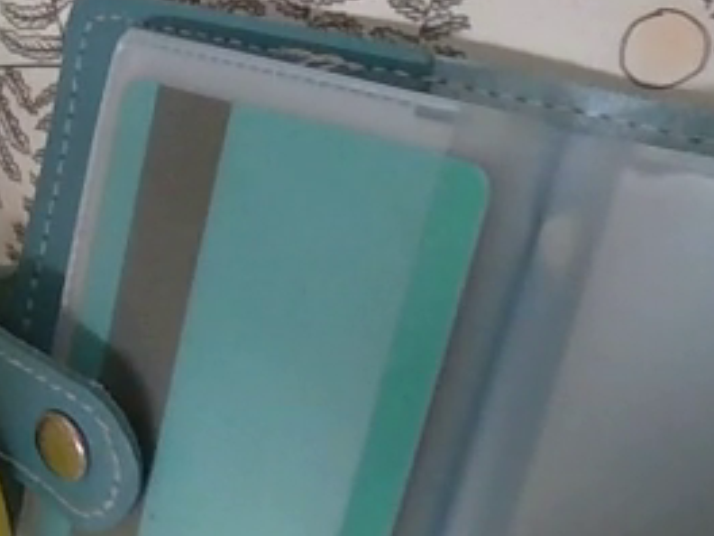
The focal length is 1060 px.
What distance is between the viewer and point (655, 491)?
0.315 ft

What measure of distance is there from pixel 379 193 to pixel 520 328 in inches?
0.84

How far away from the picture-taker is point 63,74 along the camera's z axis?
14.5 cm

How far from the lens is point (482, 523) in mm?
105

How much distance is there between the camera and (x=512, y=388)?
104mm

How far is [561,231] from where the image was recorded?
0.10 m

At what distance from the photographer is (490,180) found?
0.11 meters

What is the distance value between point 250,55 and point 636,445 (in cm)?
6.2

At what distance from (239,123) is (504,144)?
0.03 m

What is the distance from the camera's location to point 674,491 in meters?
0.10

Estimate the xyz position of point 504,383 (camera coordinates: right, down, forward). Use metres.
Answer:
(0.014, 0.011, 0.105)

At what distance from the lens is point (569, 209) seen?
0.334 feet

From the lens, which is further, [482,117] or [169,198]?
[169,198]

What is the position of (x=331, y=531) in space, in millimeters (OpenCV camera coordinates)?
(-3, 29, 116)

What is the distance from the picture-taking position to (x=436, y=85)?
0.12 metres

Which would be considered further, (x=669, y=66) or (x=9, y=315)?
(x=9, y=315)

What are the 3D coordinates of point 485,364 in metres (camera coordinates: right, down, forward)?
(0.013, 0.010, 0.106)

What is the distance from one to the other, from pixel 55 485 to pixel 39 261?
0.03m

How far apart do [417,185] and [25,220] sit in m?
0.07
